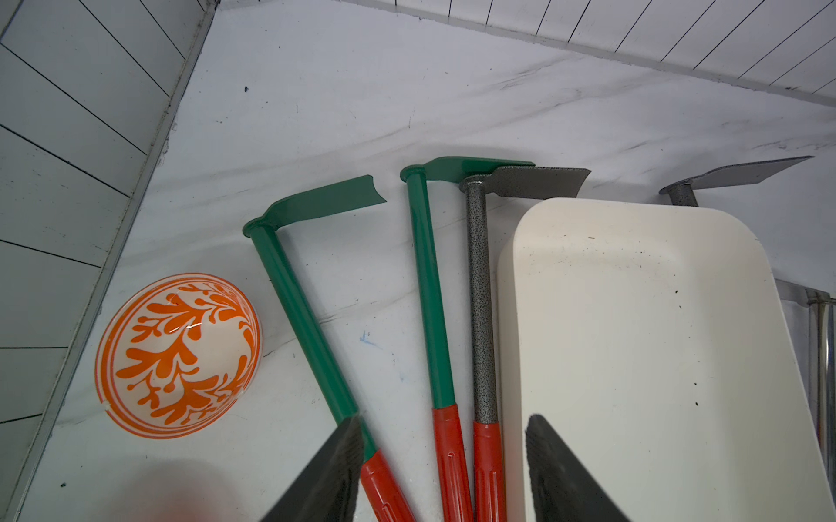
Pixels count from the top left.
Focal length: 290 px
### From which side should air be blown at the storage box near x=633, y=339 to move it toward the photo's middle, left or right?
Right.

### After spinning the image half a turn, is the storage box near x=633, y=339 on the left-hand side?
Yes.

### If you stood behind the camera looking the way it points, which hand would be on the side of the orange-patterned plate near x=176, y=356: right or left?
Left.

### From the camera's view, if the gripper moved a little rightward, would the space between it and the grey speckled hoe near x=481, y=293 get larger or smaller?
Smaller.

